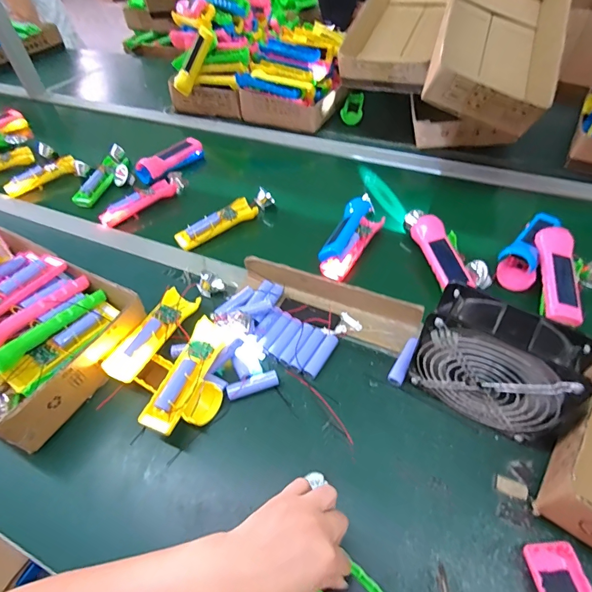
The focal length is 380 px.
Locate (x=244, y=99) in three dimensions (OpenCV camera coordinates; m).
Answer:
(-0.131, -0.495, 0.956)

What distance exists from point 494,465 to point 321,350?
0.774 ft

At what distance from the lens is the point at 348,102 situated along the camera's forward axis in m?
1.034

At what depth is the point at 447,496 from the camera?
15.82 inches

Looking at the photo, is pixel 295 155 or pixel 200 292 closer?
pixel 200 292

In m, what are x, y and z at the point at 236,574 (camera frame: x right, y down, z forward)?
(-0.040, 0.185, 0.253)

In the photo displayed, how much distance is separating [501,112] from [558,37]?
209 mm

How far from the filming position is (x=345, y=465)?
42.8 centimetres

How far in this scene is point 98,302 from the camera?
56.3 cm

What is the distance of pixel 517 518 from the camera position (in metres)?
0.383

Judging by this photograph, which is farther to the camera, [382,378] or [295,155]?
[295,155]

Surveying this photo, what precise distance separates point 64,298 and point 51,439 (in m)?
0.189

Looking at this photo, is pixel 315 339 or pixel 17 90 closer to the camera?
pixel 315 339

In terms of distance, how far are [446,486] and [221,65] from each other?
1.043 m

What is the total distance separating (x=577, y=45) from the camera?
147.9cm

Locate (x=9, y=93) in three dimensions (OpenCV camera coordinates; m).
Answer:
(-1.057, -0.745, 1.401)

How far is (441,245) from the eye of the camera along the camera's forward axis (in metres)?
0.602

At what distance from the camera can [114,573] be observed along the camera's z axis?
278 mm

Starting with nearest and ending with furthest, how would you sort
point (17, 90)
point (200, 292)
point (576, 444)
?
point (576, 444)
point (200, 292)
point (17, 90)

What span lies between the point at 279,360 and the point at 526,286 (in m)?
0.386

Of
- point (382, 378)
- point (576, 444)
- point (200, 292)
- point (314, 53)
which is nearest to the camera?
point (576, 444)

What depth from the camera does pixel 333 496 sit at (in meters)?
0.317

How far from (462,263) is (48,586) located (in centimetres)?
59.6
